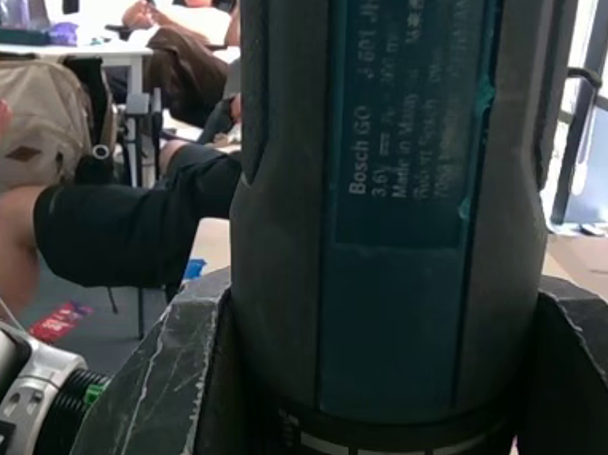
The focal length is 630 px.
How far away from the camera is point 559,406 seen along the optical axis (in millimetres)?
70

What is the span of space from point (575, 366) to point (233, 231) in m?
0.042

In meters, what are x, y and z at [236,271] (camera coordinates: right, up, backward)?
(-0.008, -0.005, -0.076)

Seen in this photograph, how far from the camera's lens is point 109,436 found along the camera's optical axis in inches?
2.40

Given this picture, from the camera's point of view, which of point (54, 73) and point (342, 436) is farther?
point (54, 73)

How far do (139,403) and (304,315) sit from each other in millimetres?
19

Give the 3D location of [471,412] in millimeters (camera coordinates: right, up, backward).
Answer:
(20, -22, -73)

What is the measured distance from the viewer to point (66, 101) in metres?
1.324

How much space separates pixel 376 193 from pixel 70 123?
1.382 metres

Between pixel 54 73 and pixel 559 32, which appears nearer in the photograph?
pixel 559 32

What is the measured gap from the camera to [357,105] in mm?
60

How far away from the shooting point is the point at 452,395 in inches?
2.79

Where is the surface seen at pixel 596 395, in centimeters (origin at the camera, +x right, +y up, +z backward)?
(3.0, -1.7, -6.3)

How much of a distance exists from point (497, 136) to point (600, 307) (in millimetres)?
29

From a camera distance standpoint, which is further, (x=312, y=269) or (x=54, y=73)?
(x=54, y=73)

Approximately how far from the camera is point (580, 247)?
77.1cm

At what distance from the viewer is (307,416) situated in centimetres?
7.4

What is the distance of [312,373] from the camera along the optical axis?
0.071 meters

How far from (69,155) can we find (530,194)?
138.9 cm

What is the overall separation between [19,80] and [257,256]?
1.383m

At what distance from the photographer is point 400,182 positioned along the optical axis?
2.40 inches
